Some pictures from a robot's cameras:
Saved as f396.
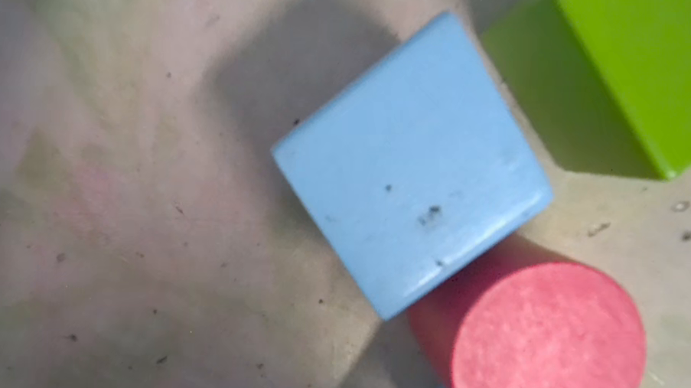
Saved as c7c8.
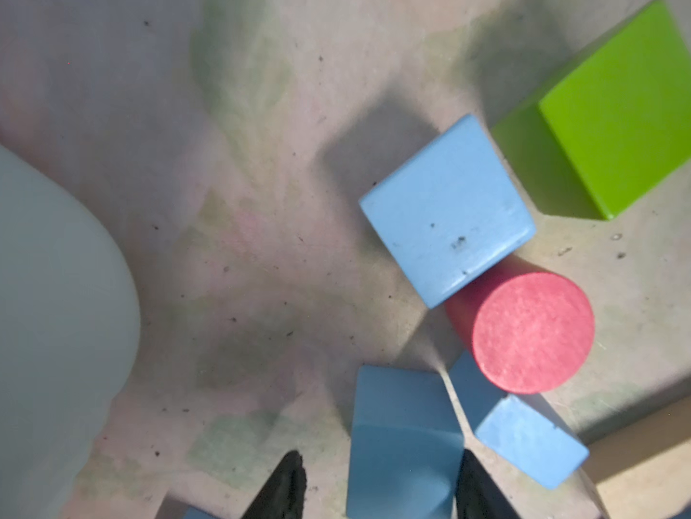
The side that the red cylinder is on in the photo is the right.
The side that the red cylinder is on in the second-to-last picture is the right.
